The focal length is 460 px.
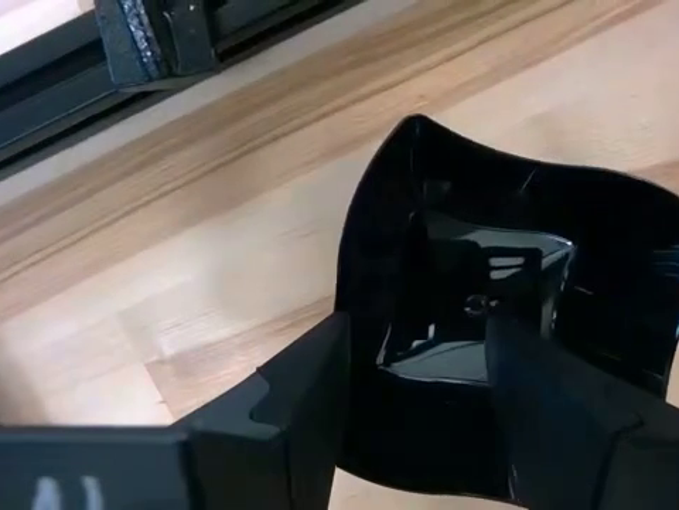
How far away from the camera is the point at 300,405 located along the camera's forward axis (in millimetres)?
63

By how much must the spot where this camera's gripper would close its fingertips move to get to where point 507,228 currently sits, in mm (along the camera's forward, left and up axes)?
(17, -26, 28)

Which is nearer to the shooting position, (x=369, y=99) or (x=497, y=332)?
(x=497, y=332)

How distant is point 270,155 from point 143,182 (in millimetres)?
37

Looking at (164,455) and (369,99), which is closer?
(164,455)

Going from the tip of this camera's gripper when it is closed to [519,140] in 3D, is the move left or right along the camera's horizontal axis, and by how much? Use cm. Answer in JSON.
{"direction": "right", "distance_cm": 3.1}

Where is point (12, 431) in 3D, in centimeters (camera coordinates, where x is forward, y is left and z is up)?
(3.6, 2.4, -1.3)

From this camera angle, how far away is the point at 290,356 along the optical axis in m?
0.08

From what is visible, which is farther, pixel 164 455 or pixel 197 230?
pixel 197 230

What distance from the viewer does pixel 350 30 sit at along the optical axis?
0.412 ft

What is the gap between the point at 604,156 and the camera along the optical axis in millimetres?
127

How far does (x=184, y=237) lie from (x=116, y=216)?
0.78 inches

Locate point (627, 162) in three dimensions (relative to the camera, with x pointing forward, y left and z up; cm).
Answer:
(12.6, -8.5, 2.7)

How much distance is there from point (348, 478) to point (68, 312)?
0.318 ft

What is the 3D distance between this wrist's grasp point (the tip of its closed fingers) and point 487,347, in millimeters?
14

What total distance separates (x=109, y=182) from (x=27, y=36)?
0.126 feet

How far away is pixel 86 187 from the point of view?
136mm

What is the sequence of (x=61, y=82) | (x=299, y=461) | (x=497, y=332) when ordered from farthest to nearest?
(x=61, y=82), (x=497, y=332), (x=299, y=461)

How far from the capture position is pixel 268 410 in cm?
6.2

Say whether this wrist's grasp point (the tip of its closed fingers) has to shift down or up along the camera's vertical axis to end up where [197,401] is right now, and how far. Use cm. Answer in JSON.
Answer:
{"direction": "down", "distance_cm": 2.4}

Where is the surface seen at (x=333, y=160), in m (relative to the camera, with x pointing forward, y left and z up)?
(0.130, 0.001, 0.026)

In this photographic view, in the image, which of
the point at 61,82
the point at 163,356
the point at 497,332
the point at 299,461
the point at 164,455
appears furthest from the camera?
the point at 163,356

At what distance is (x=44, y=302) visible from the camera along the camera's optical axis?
0.466ft

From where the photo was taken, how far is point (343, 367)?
0.299ft

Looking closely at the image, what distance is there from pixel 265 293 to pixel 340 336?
0.170 feet

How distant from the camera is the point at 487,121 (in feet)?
0.42

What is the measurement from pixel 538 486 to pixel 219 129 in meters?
0.12
